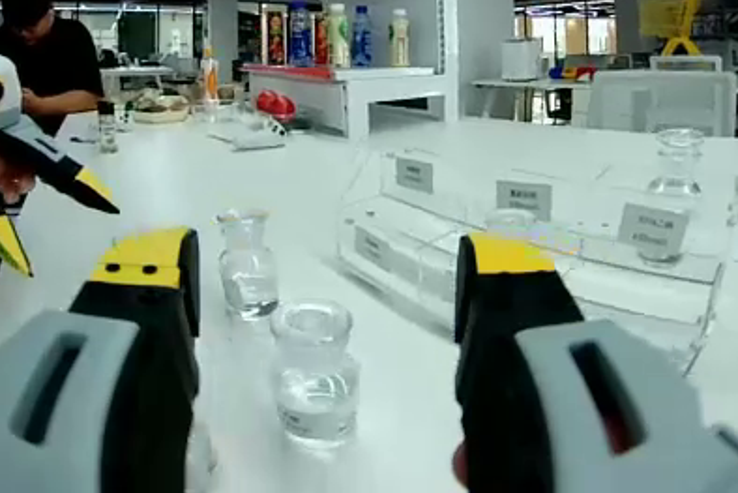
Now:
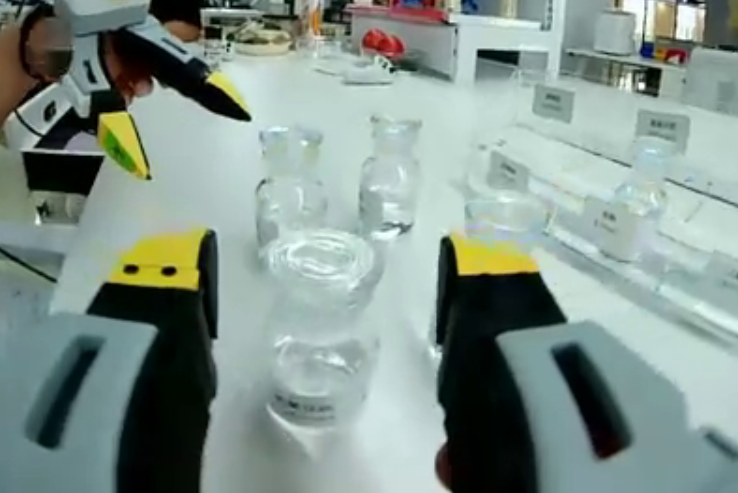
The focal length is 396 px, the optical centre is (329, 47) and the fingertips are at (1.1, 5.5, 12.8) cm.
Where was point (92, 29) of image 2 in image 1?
out of view
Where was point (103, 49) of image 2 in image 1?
out of view
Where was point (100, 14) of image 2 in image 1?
out of view
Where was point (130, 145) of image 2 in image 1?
[11, 247]
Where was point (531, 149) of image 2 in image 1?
[395, 220]
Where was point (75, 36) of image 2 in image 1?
out of view
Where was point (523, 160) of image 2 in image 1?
[384, 235]
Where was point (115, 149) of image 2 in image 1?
[0, 250]
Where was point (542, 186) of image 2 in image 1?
[405, 258]
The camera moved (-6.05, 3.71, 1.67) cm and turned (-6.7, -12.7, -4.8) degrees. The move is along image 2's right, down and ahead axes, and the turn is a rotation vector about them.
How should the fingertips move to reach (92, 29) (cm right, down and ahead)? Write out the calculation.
In image 1: out of view, so can't triangulate
Depth by eye ≈ 27.2 cm
Right of the camera ≈ -18.7 cm
Down from the camera ≈ -1.4 cm
From the fingertips = (right, down, depth) - fingertips = (-18.7, -1.4, 27.2) - (1.1, 5.5, 12.8) = (-19.8, -6.9, 14.4) cm
Is that point where the fingertips would close? no
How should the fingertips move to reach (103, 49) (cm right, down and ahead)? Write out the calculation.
In image 1: out of view, so can't triangulate
Depth by eye ≈ 28.2 cm
Right of the camera ≈ -18.2 cm
Down from the camera ≈ 0.2 cm
From the fingertips = (right, down, depth) - fingertips = (-18.2, 0.2, 28.2) - (1.1, 5.5, 12.8) = (-19.3, -5.3, 15.4) cm
Is that point where the fingertips would close? no
